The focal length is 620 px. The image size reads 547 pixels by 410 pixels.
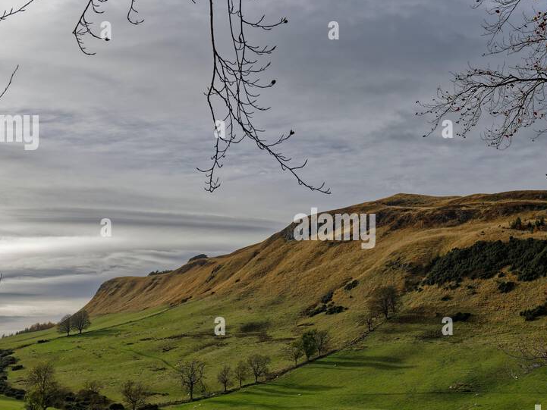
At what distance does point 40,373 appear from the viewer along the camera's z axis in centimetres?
6885

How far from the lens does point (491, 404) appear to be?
62.9 metres

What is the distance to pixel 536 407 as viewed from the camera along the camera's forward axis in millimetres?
57334

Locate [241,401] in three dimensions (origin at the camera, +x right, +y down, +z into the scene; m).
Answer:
(-3.96, 24.66, 76.86)

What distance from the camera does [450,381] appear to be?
2858 inches

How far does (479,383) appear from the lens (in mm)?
70308

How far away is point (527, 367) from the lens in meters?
10.2

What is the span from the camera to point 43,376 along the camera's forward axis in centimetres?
6738

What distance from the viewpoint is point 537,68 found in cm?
1000

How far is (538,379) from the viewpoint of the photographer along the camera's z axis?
219ft
